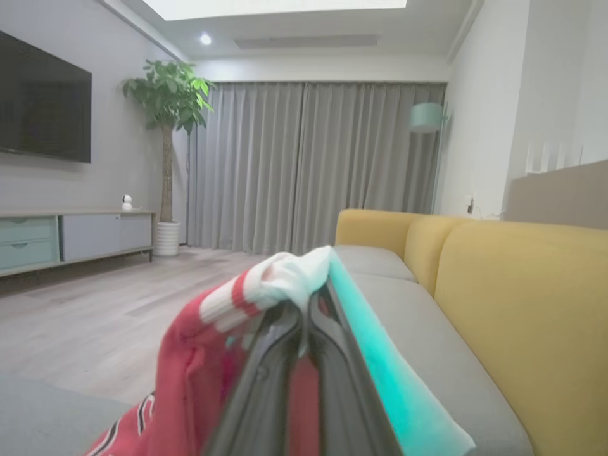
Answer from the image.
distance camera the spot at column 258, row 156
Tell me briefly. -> Somewhere near 12.6ft.
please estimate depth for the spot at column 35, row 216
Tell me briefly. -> About 6.2ft.
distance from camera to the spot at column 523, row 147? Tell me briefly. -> Somewhere near 5.0ft.
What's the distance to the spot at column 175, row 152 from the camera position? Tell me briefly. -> 12.2ft.
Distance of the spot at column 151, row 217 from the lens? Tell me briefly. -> It's roughly 9.6ft from the lens.
